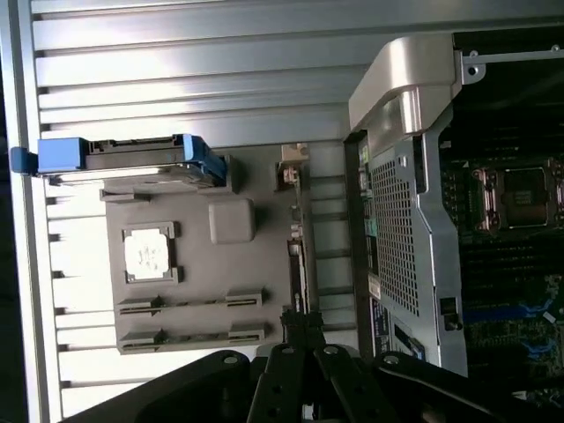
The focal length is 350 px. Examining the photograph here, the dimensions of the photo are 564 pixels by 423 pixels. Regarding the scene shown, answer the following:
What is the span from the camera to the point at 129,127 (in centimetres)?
37.0

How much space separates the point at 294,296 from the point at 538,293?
264 millimetres

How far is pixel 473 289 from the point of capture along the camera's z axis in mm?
355

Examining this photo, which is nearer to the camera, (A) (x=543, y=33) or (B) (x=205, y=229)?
(A) (x=543, y=33)

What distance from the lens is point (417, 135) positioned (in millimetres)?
221

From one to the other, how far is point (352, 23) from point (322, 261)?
258mm

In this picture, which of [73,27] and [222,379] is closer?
[222,379]

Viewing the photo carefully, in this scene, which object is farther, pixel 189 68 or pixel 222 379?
pixel 189 68

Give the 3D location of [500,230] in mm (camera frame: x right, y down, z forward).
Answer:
(226, 15, 354)

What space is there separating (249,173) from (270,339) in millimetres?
175

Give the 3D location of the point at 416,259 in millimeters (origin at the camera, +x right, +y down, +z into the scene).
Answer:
(89, 29, 228)

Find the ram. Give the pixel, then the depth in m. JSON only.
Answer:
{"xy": [189, 302], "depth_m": 0.358}

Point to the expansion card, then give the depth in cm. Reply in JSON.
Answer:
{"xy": [300, 256], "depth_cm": 29.0}

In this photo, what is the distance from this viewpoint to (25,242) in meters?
0.367

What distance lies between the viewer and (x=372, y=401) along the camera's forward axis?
0.078 m

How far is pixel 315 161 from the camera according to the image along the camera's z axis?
373 mm

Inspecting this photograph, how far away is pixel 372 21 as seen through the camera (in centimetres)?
37.0

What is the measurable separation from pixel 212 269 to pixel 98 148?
0.180 m

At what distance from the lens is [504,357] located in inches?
14.00
